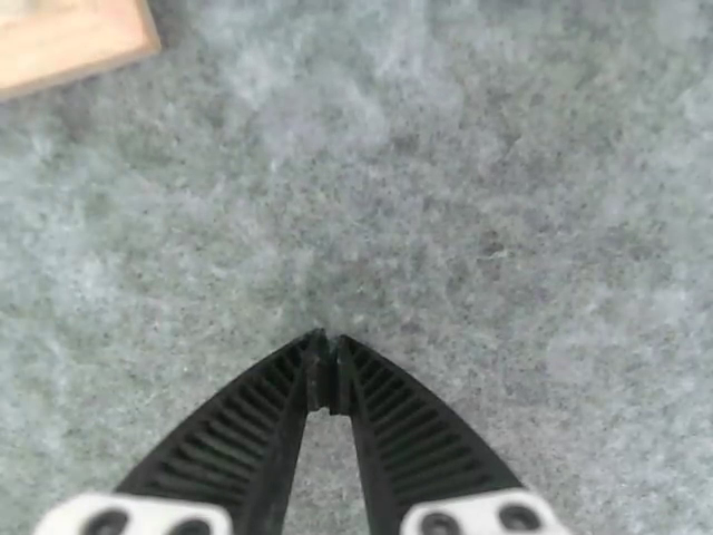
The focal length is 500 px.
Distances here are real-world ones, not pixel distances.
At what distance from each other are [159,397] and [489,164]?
0.313 ft

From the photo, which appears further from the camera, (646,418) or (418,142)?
(646,418)

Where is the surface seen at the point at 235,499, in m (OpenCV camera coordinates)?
(-0.021, 0.036, 0.079)

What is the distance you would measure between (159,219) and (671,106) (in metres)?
0.12

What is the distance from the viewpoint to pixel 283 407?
0.10m

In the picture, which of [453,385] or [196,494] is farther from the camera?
[453,385]

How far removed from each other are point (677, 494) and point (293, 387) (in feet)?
0.39

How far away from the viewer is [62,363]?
0.381ft

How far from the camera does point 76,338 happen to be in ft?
0.38

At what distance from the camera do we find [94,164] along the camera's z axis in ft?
0.35

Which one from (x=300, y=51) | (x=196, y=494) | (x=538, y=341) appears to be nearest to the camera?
(x=196, y=494)

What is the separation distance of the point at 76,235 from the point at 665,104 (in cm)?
13.7

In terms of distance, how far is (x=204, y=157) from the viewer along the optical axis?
110 mm

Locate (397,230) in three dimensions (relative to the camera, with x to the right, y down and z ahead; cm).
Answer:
(0.7, -0.9, 11.8)

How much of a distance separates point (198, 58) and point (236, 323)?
59 mm

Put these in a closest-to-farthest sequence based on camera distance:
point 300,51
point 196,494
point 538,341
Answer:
point 196,494 → point 300,51 → point 538,341

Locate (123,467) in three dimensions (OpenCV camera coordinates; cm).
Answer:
(-6.0, 4.9, 12.3)

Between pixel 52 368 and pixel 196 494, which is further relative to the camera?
pixel 52 368

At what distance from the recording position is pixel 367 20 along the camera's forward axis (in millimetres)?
107

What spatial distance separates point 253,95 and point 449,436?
80 millimetres

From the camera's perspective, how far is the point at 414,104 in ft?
0.37

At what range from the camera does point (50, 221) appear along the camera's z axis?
10.9cm

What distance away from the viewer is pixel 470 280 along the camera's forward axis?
12.2cm
